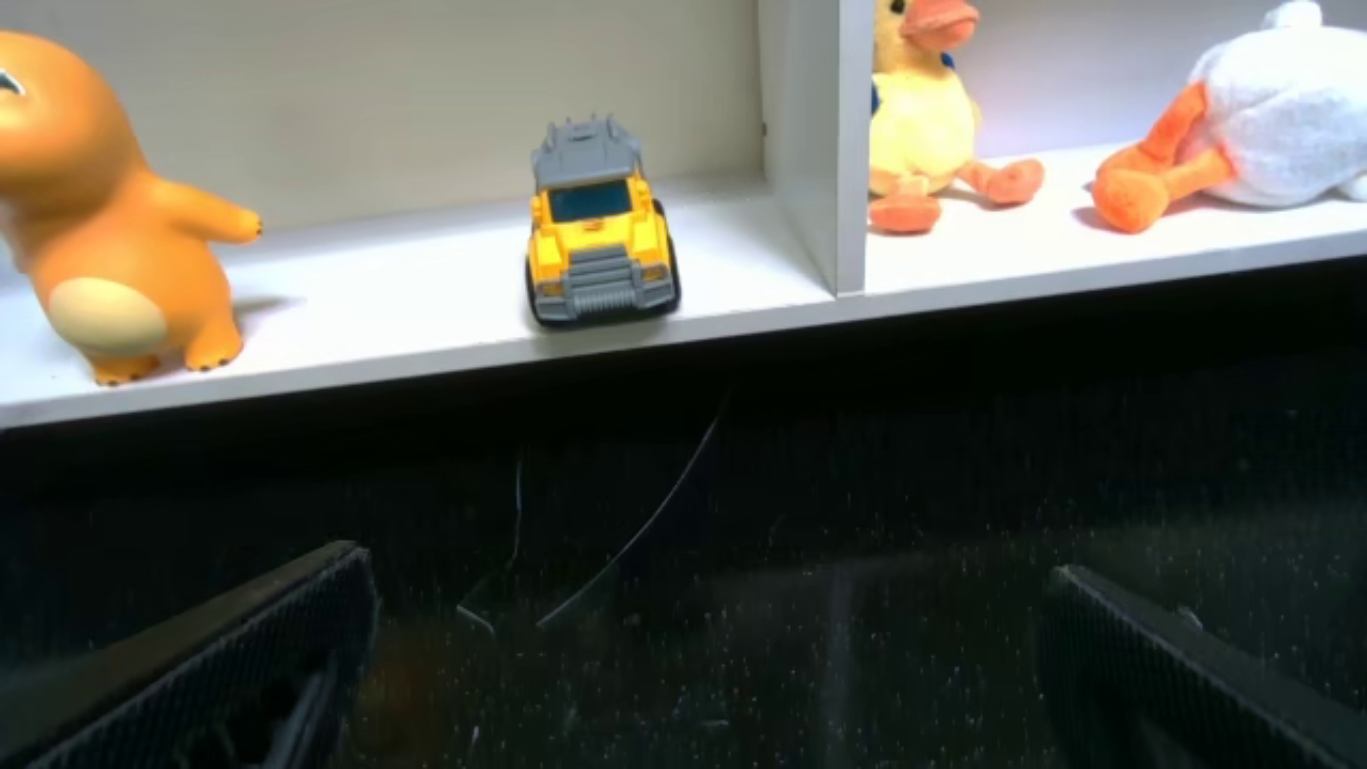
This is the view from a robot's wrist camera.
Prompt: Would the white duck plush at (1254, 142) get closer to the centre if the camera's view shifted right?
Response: yes

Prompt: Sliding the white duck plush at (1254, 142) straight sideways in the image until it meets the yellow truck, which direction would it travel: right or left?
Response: left

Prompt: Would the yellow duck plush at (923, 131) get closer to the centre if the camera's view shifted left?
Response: no

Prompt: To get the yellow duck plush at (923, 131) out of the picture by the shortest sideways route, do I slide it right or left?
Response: right

